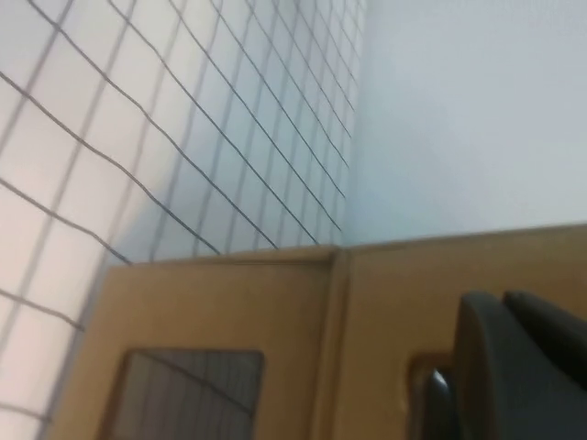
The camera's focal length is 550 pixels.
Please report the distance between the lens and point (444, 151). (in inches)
26.7 inches.
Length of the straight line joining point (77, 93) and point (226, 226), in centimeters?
15.8 centimeters.
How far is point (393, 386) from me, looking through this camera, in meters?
0.210 meters.
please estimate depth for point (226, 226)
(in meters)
0.429 meters.
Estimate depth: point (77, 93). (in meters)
0.308 meters.
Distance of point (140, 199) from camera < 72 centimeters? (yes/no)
Yes.
